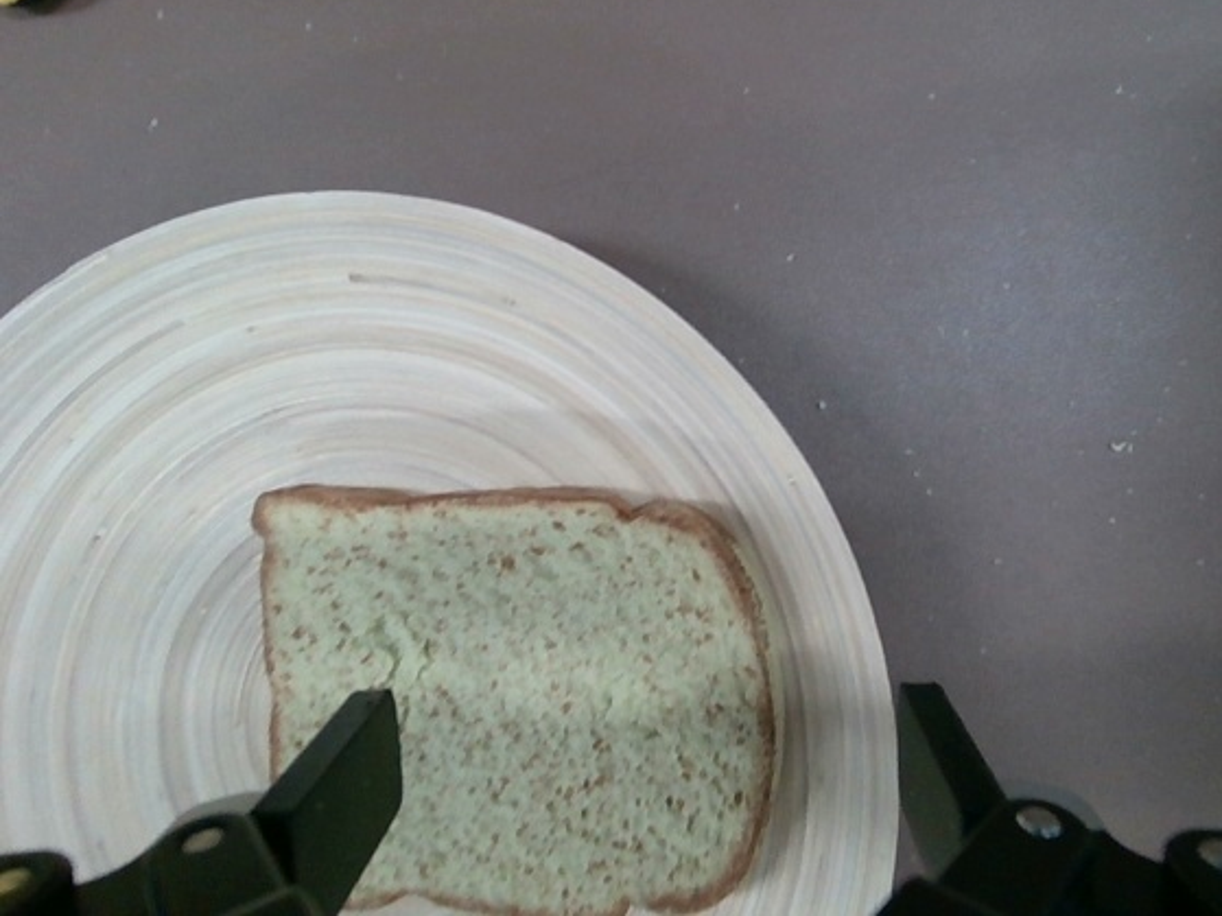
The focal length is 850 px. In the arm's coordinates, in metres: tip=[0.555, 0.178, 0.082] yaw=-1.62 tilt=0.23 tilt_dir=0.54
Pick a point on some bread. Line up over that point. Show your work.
Bread: at (565, 641)
Going straight down, the gripper lands at: (682, 652)
Offset right in the picture ≈ -0.031 m
Offset up in the picture ≈ 0.001 m
Picture right, in the arm's axes = (cos(yaw), sin(yaw)) = (cos(-1.62), sin(-1.62)) = (-0.049, -0.999)
Picture up, in the arm's axes = (-sin(yaw), cos(yaw)) = (0.999, -0.049)
Move = offset right × picture right + offset up × picture up = -0.031 × (-0.049, -0.999) + 0.001 × (0.999, -0.049) = (0.003, 0.031) m
New position = tip + move = (0.555, 0.178) + (0.003, 0.031) = (0.558, 0.209) m
Length of the move = √(0.003² + 0.031²) = 0.031 m
Lined up already (within 0.02 m)? 0.031 ≥ 0.02, so no
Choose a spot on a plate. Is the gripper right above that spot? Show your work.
Plate: at (254, 346)
Going straight down, the gripper lands at: (682, 652)
Offset right in the picture ≈ -0.126 m
Offset up in the picture ≈ 0.081 m
Picture right, in the arm's axes = (cos(yaw), sin(yaw)) = (cos(-1.62), sin(-1.62)) = (-0.049, -0.999)
Picture up, in the arm's axes = (-sin(yaw), cos(yaw)) = (0.999, -0.049)
Move = offset right × picture right + offset up × picture up = -0.126 × (-0.049, -0.999) + 0.081 × (0.999, -0.049) = (0.087, 0.122) m
New position = tip + move = (0.555, 0.178) + (0.087, 0.122) = (0.642, 0.300) m
Length of the move = √(0.087² + 0.122²) = 0.150 m
Lined up (within 0.02 m)? 0.150 ≥ 0.02, so no
